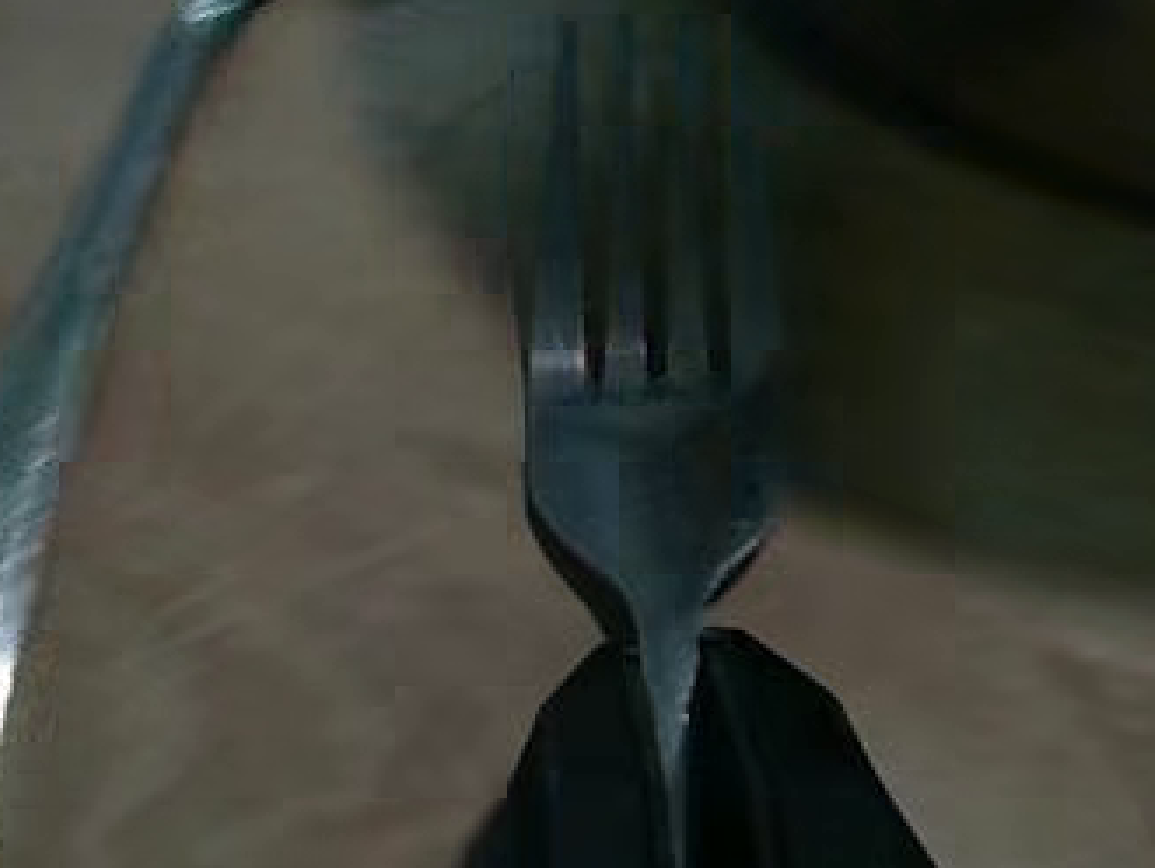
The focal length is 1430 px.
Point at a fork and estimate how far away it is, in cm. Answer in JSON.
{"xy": [652, 299], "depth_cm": 12.6}
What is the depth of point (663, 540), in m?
0.11
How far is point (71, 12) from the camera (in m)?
0.14
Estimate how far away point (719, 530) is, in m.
0.12
